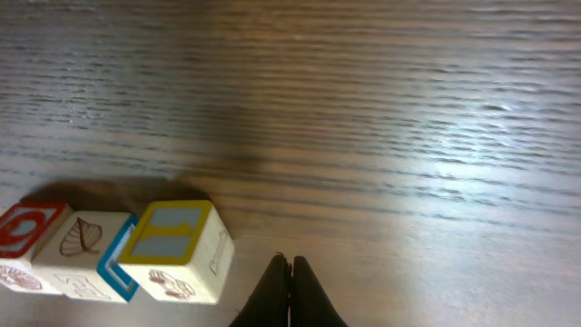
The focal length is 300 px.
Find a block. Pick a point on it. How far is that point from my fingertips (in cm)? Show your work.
Where the fingertips would meet: at (287, 270), depth: about 9.5 cm
Block: at (178, 251), depth: about 10.7 cm
Ahead = object depth - fingertip depth = 10.7 - 9.5 = 1.2 cm
Right of the fingertips: about -4.0 cm
Down from the fingertips: about -0.2 cm
Straight-line distance = sqrt(ahead^2 + right^2 + down^2) = sqrt(1.2^2 + (-4.0)^2 + (-0.2)^2) = 4.2 cm
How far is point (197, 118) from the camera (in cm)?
9.7
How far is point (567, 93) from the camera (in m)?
0.077
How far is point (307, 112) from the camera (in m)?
0.091
